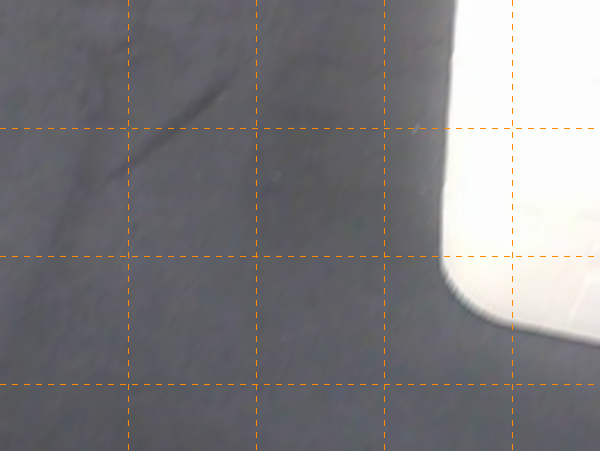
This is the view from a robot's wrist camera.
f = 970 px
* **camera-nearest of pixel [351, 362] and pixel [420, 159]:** Pixel [351, 362].
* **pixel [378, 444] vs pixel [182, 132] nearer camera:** Pixel [378, 444].
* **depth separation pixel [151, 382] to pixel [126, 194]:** 2.2 inches.
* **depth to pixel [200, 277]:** 15.3 inches.
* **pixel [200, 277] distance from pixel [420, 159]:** 4.4 inches.
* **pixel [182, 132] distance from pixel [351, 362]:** 5.4 inches.
